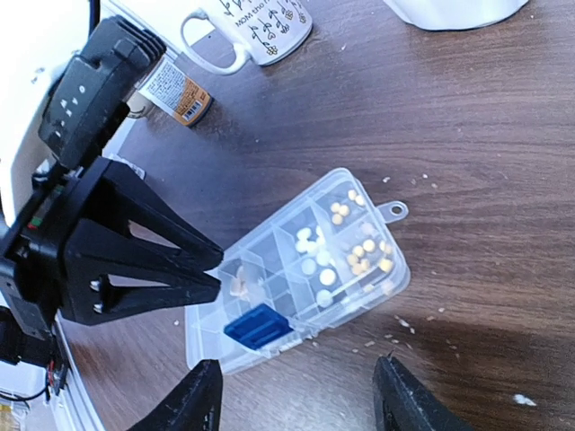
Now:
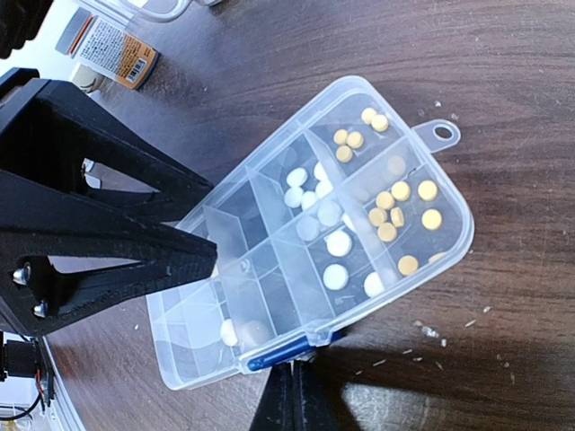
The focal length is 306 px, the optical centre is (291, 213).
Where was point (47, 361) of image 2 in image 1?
[63, 354]
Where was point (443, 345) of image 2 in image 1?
[412, 332]
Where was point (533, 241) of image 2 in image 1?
[475, 268]
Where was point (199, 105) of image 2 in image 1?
[251, 153]
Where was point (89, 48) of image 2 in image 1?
[154, 84]
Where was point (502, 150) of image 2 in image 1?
[462, 209]
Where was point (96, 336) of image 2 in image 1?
[129, 331]
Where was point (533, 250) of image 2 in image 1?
[474, 274]
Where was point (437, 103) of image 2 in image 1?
[425, 175]
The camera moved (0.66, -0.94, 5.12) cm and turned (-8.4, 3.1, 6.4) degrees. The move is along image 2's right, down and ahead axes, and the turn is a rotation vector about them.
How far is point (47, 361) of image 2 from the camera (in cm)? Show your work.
In image 1: (63, 354)
Lens distortion: too large to triangulate
Estimated depth ~ 31.2 cm
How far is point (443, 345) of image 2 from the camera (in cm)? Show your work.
In image 1: (412, 332)
Lens distortion: too large to triangulate
Estimated depth ~ 7.2 cm
